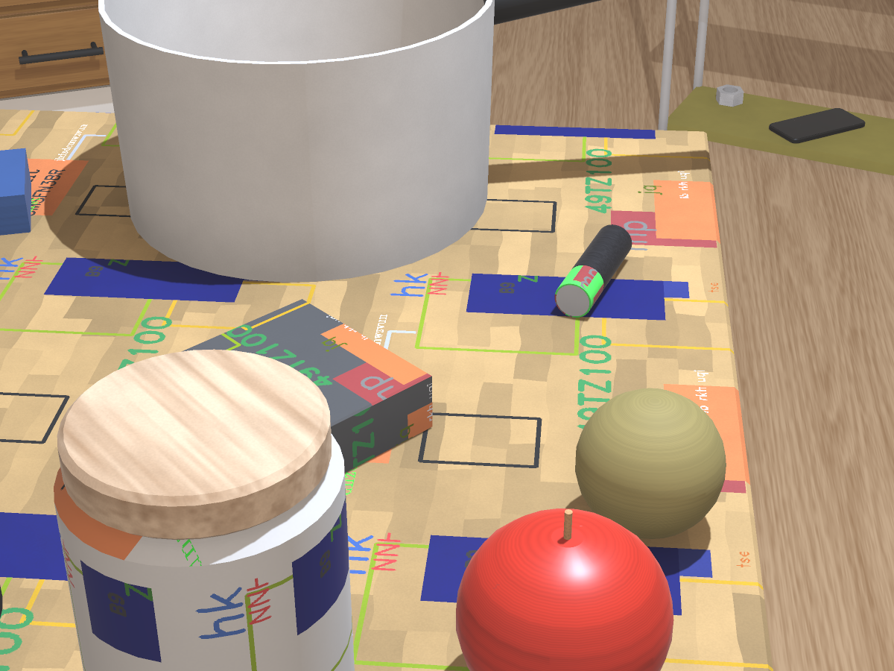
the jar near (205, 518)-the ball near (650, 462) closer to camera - The jar.
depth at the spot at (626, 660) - 48 centimetres.
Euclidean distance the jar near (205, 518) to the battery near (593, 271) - 36 centimetres.
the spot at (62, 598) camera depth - 57 centimetres.
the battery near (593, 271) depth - 74 centimetres.
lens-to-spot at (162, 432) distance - 44 centimetres.
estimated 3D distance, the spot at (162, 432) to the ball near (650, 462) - 20 centimetres.
